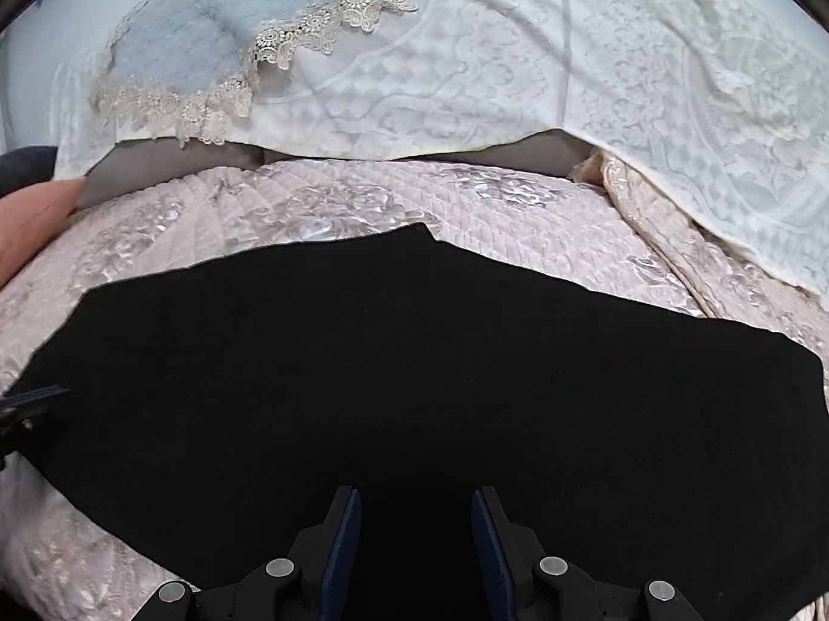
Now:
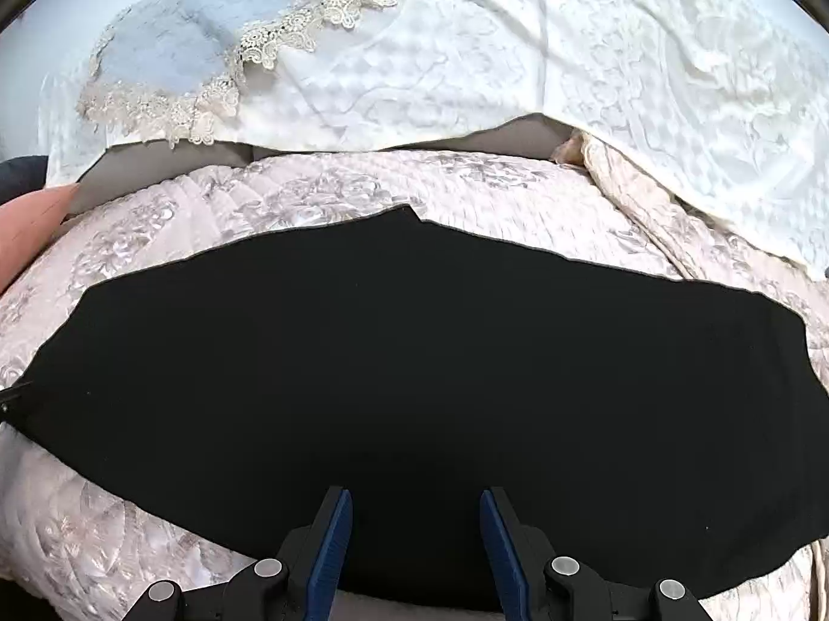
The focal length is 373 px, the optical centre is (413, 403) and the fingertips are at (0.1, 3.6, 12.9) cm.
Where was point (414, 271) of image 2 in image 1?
[426, 298]
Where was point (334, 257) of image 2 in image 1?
[341, 277]
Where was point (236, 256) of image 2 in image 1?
[239, 270]
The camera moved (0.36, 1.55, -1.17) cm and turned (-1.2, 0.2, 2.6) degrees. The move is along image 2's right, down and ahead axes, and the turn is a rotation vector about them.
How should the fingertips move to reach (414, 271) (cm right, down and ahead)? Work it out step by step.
Match in image 1: (426, 298)
Lens distortion: too large to triangulate
Depth by eye ≈ 20.1 cm
Right of the camera ≈ 0.0 cm
Down from the camera ≈ -7.4 cm
Offset = (right, down, depth) − fingertips = (0.0, -7.4, 20.1) − (0.1, 3.6, 12.9) = (-0.1, -11.0, 7.2) cm
Between the fingers? no
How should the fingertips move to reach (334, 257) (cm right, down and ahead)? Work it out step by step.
Match in image 1: (341, 277)
Lens distortion: too large to triangulate
Depth by eye ≈ 21.4 cm
Right of the camera ≈ -4.9 cm
Down from the camera ≈ -9.0 cm
Offset = (right, down, depth) − fingertips = (-4.9, -9.0, 21.4) − (0.1, 3.6, 12.9) = (-5.0, -12.6, 8.5) cm
Between the fingers? no
